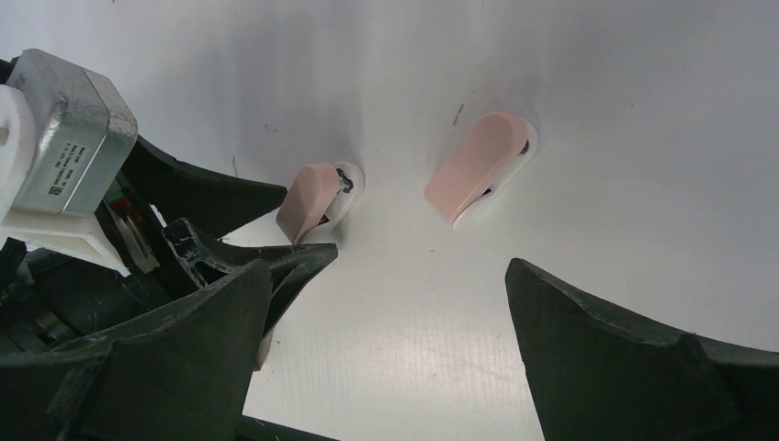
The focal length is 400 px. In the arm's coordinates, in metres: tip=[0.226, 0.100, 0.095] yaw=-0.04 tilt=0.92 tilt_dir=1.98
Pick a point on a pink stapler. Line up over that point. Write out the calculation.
Pink stapler: at (499, 147)
Spot straight below the gripper: (467, 237)
Offset right in the image ~ 0.027 m
Offset up in the image ~ 0.047 m
Image right, in the arm's axes = (cos(yaw), sin(yaw)) = (cos(-0.04), sin(-0.04)) = (0.999, -0.040)
Image up, in the arm's axes = (-sin(yaw), cos(yaw)) = (0.040, 0.999)
Move = offset right * image right + offset up * image up = 0.027 * (0.999, -0.040) + 0.047 * (0.040, 0.999) = (0.029, 0.046) m
New position = tip + move = (0.226, 0.100) + (0.029, 0.046) = (0.255, 0.146) m
Length of the move = sqrt(0.029**2 + 0.046**2) = 0.054 m
Lined up already (within 0.02 m)? 0.054 >= 0.02, so no
